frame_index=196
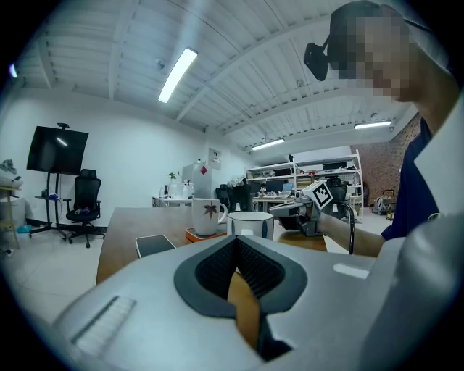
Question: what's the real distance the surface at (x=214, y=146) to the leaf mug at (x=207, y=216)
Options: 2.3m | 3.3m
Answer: 3.3m

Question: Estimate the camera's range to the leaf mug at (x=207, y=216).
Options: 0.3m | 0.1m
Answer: 0.3m

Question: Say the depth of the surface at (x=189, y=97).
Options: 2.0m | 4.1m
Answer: 2.0m

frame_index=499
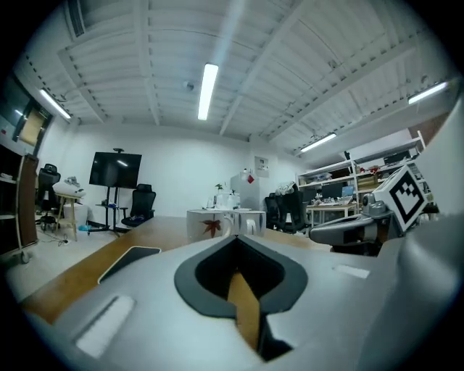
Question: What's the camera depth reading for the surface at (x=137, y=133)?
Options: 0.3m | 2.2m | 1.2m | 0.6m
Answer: 2.2m

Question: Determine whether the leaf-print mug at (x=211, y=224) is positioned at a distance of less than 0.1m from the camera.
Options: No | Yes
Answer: No

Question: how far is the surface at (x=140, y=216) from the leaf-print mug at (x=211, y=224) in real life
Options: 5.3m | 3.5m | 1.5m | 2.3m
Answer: 2.3m

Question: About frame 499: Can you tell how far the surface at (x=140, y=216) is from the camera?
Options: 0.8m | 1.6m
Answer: 1.6m

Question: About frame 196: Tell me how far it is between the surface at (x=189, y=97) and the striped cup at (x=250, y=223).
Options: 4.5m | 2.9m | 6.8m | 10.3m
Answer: 2.9m

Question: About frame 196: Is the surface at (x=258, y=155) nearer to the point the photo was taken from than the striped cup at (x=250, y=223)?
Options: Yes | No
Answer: No

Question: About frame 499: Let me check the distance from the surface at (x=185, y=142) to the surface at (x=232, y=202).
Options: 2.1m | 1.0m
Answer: 2.1m

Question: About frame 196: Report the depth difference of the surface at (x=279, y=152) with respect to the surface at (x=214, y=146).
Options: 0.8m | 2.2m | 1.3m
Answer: 0.8m

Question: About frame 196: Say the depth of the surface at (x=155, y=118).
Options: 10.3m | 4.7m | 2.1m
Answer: 2.1m

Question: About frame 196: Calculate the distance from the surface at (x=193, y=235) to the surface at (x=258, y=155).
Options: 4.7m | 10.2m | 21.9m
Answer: 4.7m

